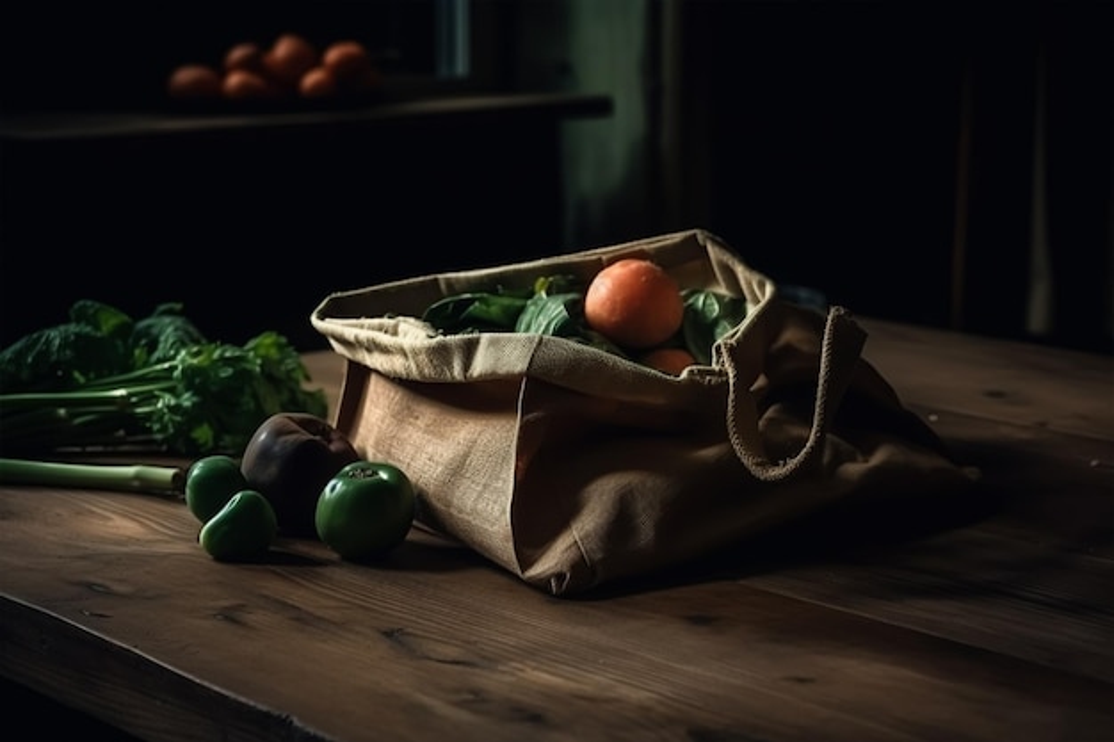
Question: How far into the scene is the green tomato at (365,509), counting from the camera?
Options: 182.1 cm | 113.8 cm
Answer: 182.1 cm

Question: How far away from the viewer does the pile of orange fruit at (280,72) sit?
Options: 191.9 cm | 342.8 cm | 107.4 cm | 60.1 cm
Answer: 342.8 cm

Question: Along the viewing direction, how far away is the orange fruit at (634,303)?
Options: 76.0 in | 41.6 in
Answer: 76.0 in

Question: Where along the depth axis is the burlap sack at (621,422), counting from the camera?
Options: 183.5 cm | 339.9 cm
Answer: 183.5 cm

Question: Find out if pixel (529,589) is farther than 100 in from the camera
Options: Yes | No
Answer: No

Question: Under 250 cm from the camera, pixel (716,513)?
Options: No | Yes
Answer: Yes

